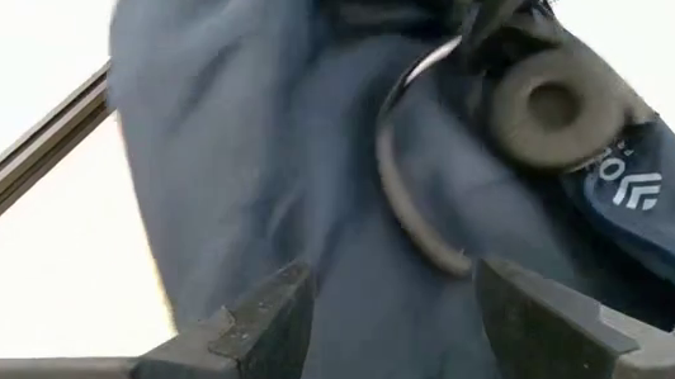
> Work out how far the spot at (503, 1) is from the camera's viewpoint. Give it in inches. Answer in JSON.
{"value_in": 7.7}
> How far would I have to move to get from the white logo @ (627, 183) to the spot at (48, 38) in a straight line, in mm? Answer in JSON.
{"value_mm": 451}
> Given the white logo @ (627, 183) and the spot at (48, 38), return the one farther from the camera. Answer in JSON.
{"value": "spot at (48, 38)"}
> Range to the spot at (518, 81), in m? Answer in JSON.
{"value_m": 0.222}
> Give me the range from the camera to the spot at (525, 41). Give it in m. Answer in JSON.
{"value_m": 0.227}
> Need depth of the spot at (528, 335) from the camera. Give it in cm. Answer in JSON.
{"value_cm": 7.7}
